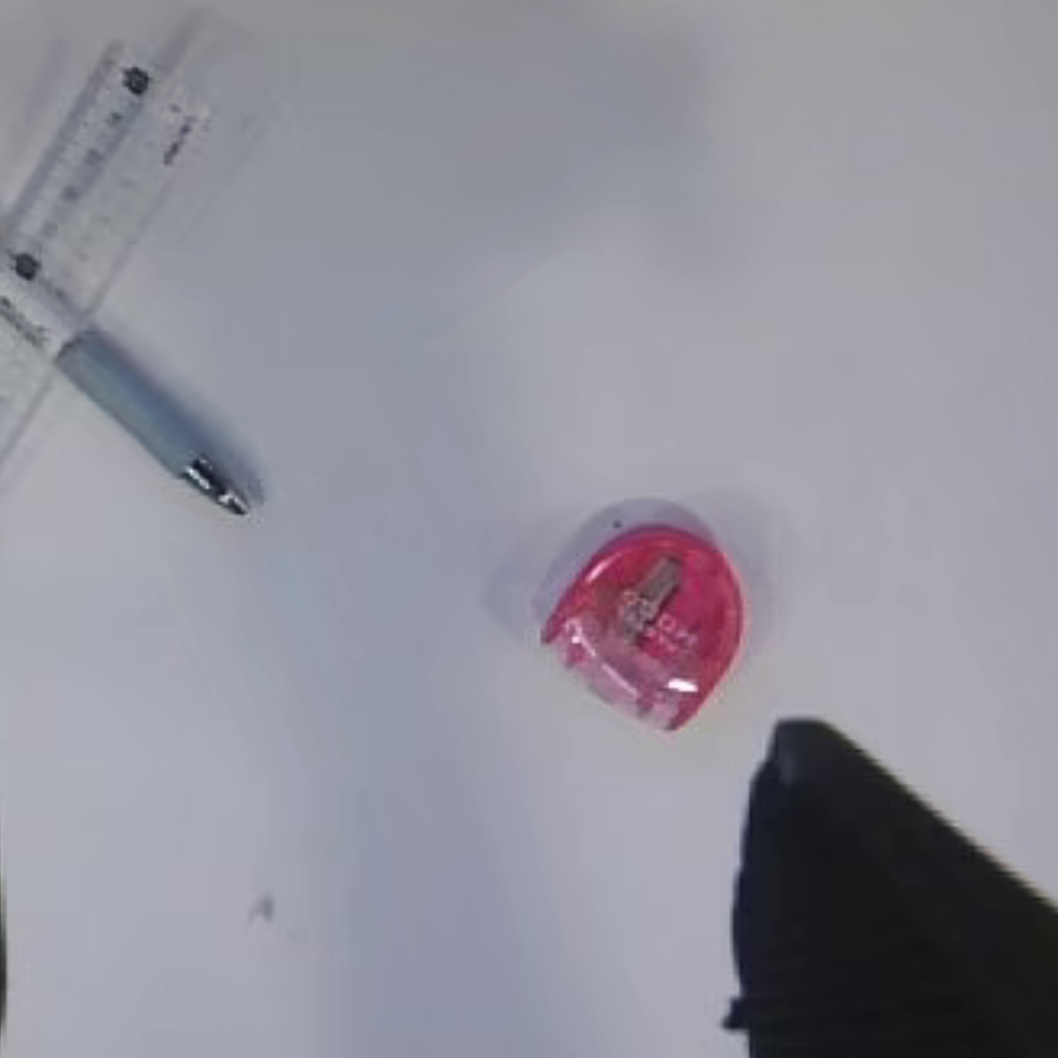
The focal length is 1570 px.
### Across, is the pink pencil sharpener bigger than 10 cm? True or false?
false

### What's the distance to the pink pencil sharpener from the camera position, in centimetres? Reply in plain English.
In camera coordinates, the pink pencil sharpener has a depth of 33.7 cm.

